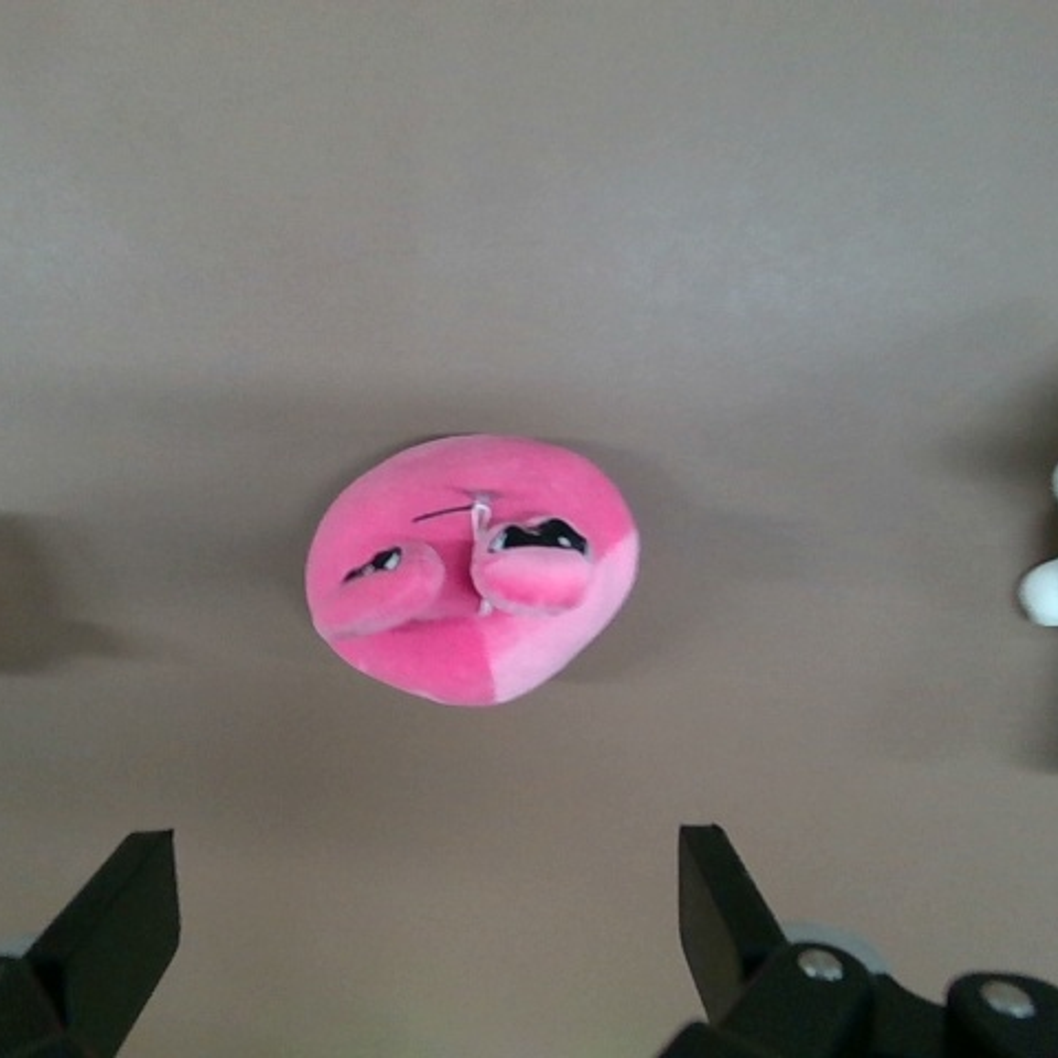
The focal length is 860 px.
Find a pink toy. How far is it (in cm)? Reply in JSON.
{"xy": [477, 556], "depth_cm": 38.5}
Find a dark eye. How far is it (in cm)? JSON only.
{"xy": [384, 560], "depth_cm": 39.7}
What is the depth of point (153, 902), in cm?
14.0
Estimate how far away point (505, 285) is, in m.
0.521
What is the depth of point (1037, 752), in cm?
55.0
